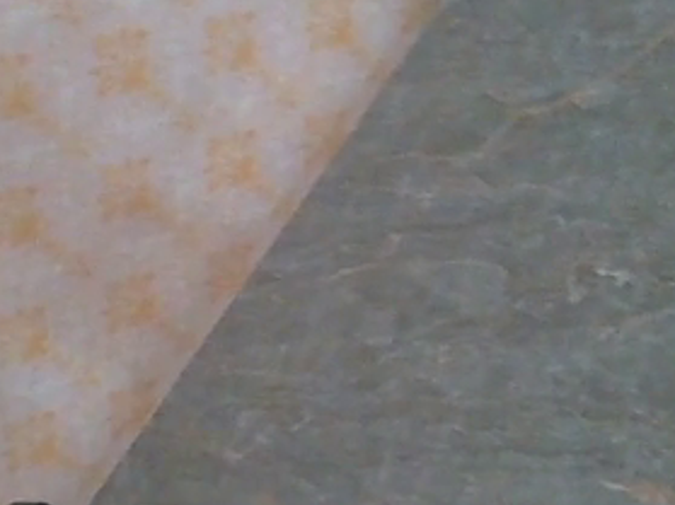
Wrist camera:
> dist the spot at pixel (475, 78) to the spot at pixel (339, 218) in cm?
13.4 cm
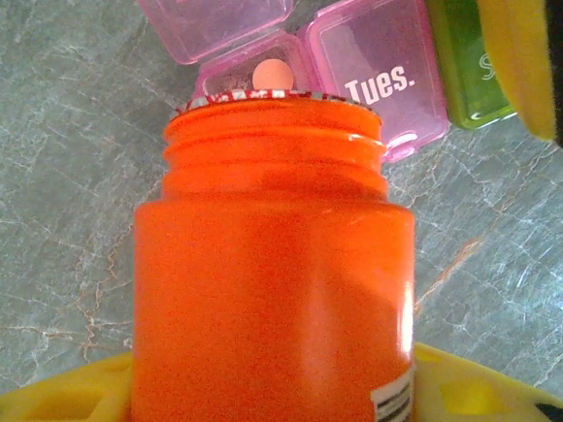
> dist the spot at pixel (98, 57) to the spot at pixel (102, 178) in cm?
3.5 cm
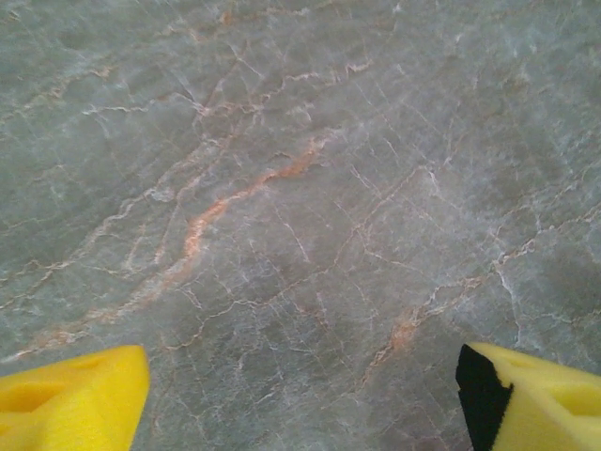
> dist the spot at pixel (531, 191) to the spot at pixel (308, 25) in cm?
15.1 cm
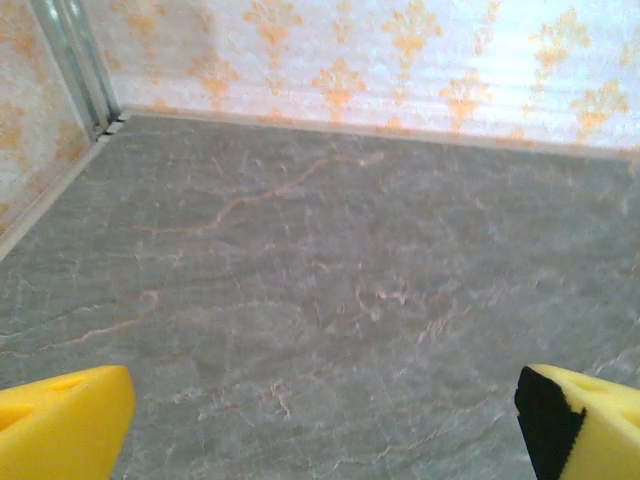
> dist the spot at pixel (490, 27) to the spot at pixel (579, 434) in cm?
41.7 cm
